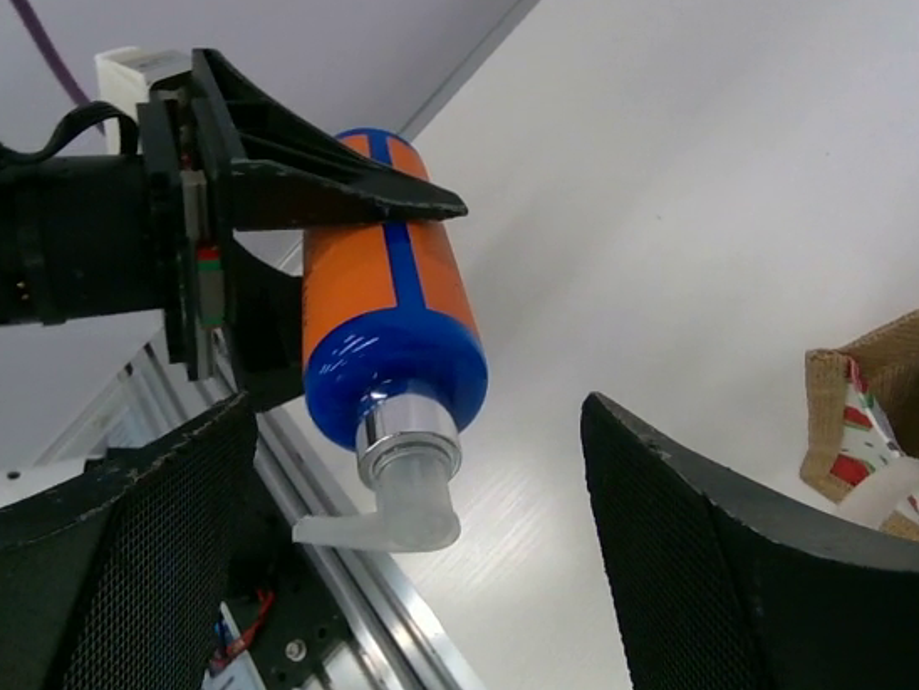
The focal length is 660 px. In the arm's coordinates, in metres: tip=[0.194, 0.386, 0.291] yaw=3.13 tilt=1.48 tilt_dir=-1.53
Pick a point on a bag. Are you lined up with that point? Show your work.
Bag: pixel (886, 386)
Where the gripper would land if lowered straight down: (461, 441)
Offset right in the picture ~ 0.113 m
Offset up in the picture ~ 0.045 m
Picture right, in the arm's axes = (cos(yaw), sin(yaw)) = (cos(3.13), sin(3.13)) = (-1.000, 0.012)
Picture up, in the arm's axes = (-sin(yaw), cos(yaw)) = (-0.012, -1.000)
Move = offset right * picture right + offset up * picture up = 0.113 * (-1.000, 0.012) + 0.045 * (-0.012, -1.000) = (-0.114, -0.044) m
New position = tip + move = (0.194, 0.386) + (-0.114, -0.044) = (0.080, 0.342) m
Length of the move = sqrt((-0.114)**2 + (-0.044)**2) = 0.122 m
Lined up (within 0.02 m)? 0.122 >= 0.02, so no
